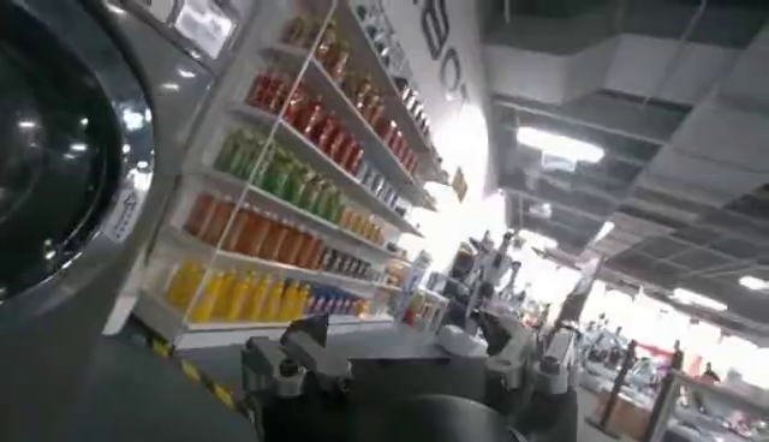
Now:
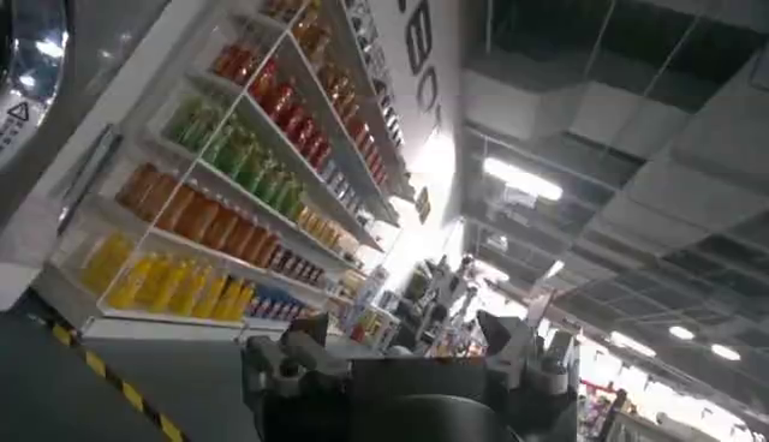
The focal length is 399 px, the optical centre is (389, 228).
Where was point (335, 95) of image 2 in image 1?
[360, 103]
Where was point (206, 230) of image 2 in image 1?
[261, 245]
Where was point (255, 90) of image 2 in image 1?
[288, 114]
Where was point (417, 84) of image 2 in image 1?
[439, 69]
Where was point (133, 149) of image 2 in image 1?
[192, 184]
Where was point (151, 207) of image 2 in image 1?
[214, 231]
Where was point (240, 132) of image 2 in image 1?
[280, 153]
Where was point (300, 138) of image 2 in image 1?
[333, 147]
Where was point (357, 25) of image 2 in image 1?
[372, 33]
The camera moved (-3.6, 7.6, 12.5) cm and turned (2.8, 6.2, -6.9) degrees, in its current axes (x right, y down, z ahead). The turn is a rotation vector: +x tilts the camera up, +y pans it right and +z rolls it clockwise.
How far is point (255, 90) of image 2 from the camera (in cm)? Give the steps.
In image 1: (288, 114)
Lens distortion: small
With the camera's turn undone = (288, 114) rotated by (-2.8, -6.2, 6.9) degrees = (256, 117)
Shift in y = 117 - 90 = 27 px
Pixels from centre = 117 - 228 = -111 px
Depth = (focal length * move down - pixels from centre * move ahead) / shift = (399 * 7.6 - (-111) * 12.5) / 27 = (3032.4 - (-1387.5)) / 27 = 4419.9 / 27 = 163.7 cm
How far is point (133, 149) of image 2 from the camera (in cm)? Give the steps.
In image 1: (192, 184)
Lens distortion: small
With the camera's turn undone = (192, 184) rotated by (-2.8, -6.2, 6.9) degrees = (143, 174)
Shift in y = 174 - 149 = 25 px
Pixels from centre = 174 - 228 = -54 px
Depth = (focal length * move down - pixels from centre * move ahead) / shift = (399 * 7.6 - (-54) * 12.5) / 25 = (3032.4 - (-675)) / 25 = 3707.4 / 25 = 148.3 cm
